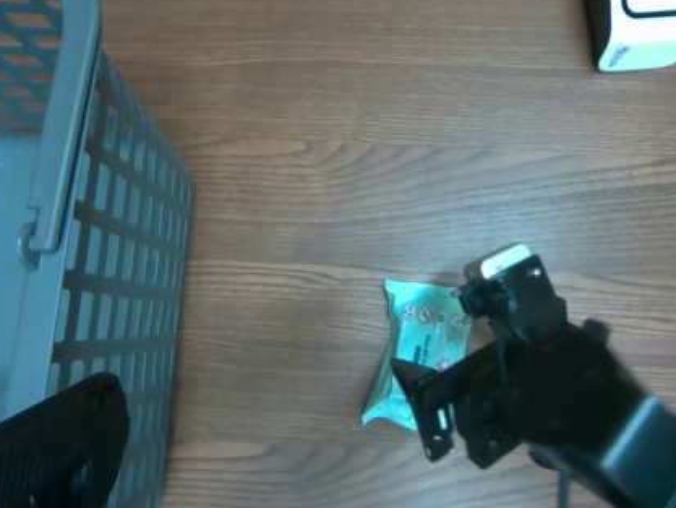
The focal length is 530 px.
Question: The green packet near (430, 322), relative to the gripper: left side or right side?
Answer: The green packet near (430, 322)? right.

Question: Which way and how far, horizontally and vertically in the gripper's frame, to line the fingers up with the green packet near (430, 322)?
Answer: Move 3.1 centimetres to the right and 22.0 centimetres down.

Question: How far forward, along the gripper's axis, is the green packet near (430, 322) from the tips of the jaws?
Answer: Approx. 31.2 centimetres.

